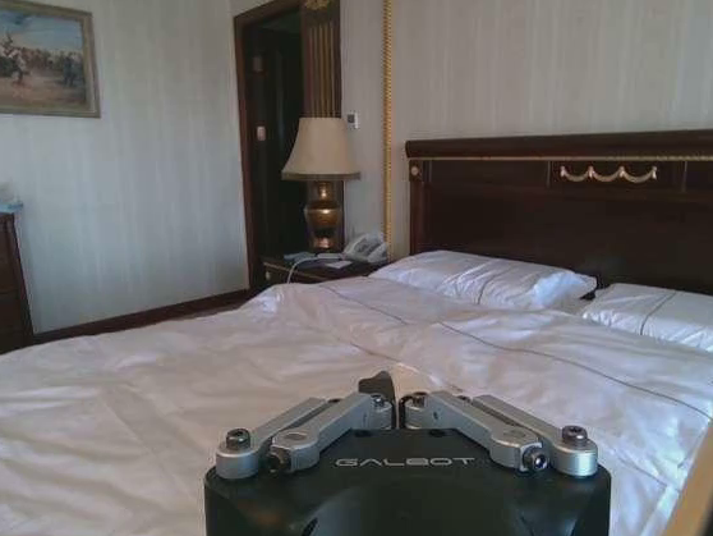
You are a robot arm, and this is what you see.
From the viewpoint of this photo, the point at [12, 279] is 2.58 meters away.
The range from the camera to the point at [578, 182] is 1.92 meters.
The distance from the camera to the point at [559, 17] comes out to 1.93 meters.
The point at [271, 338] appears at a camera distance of 1.51 meters.
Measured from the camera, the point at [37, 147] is 2.97 meters away.
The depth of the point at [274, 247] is 3.99 meters.
